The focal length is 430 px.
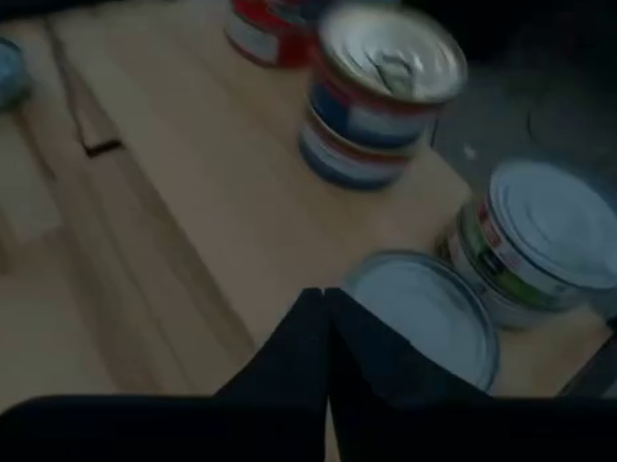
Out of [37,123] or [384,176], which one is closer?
[384,176]

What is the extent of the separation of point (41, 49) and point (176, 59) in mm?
286

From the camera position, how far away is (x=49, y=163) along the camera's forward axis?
1.358 feet

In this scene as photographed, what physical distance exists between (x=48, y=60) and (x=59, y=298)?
304 mm

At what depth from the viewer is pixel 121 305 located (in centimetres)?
35.8

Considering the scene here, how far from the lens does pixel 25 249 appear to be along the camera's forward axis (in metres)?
0.36

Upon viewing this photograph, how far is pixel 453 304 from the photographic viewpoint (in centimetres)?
23.1

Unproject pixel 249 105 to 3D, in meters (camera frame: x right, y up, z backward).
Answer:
(-0.043, 0.091, -0.313)

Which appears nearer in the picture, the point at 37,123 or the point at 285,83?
the point at 285,83

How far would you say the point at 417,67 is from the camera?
0.800 ft

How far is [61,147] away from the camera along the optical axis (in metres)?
0.43

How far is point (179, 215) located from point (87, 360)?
16.8 cm

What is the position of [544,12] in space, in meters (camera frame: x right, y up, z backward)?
(1.197, 1.114, -2.279)

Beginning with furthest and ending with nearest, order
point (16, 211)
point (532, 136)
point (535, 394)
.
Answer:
point (532, 136) > point (16, 211) > point (535, 394)

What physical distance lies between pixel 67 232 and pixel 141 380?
6.09 inches

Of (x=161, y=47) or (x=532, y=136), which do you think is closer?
(x=161, y=47)

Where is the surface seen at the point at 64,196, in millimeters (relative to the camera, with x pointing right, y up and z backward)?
(-234, 33, -399)

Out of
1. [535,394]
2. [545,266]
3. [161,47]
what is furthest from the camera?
[161,47]

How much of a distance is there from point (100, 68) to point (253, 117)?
11.5 cm

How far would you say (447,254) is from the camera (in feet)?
0.87

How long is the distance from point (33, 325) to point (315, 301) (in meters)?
0.33

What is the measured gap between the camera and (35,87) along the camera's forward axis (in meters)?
0.46

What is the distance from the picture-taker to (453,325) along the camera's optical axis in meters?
0.23
